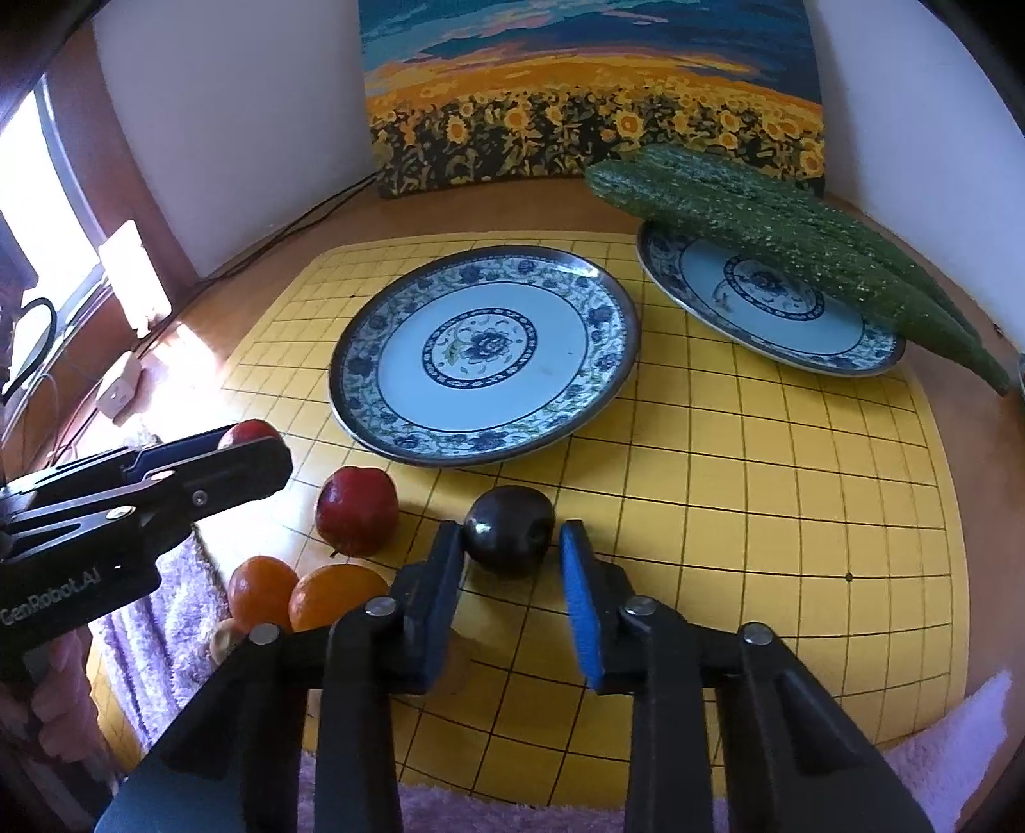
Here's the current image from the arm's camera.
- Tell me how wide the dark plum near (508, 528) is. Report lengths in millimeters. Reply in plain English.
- The estimated width of the dark plum near (508, 528) is 27 millimeters.
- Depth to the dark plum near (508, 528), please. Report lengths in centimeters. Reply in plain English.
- The dark plum near (508, 528) sits 11.1 centimeters from the camera.
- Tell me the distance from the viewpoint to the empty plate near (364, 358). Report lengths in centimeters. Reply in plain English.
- The camera is separated from the empty plate near (364, 358) by 19.0 centimeters.
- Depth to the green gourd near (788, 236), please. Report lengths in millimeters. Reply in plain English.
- In camera coordinates, the green gourd near (788, 236) has a depth of 147 millimeters.
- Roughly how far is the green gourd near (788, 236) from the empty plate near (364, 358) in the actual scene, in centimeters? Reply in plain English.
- The vector from the green gourd near (788, 236) to the empty plate near (364, 358) has a length of 22.9 centimeters.
